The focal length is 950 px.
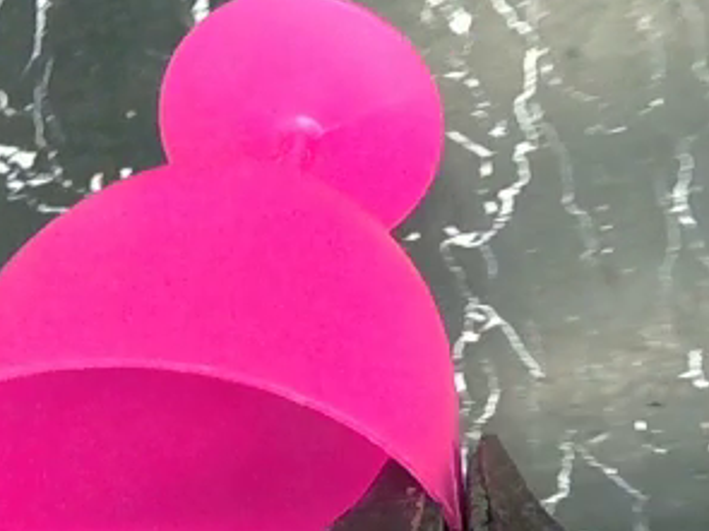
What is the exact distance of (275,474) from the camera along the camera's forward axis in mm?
174

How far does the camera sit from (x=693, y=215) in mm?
353

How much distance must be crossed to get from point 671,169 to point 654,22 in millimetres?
55

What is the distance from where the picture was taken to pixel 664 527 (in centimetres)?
36.9

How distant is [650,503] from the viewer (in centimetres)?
36.8

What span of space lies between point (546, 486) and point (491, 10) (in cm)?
18.6

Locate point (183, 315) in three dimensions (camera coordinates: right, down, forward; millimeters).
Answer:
(-19, 6, 112)

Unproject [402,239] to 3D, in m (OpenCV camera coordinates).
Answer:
(0.019, -0.010, 0.365)

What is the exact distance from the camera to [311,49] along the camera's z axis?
0.790 feet

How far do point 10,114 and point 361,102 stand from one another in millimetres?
184

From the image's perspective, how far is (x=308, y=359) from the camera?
0.369ft

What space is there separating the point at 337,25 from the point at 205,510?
12.6 cm

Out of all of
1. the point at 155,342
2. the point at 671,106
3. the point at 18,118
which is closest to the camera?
the point at 155,342

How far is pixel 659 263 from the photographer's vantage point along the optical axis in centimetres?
35.6

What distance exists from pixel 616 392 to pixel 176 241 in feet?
0.894

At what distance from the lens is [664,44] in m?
0.346

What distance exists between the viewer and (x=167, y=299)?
0.378 ft

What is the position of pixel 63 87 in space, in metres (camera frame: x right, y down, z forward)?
(-0.107, -0.065, 0.370)

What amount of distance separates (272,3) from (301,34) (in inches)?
0.41

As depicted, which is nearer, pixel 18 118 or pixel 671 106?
pixel 671 106

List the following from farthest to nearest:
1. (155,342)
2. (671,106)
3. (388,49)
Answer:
(671,106), (388,49), (155,342)

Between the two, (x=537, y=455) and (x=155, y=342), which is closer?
(x=155, y=342)
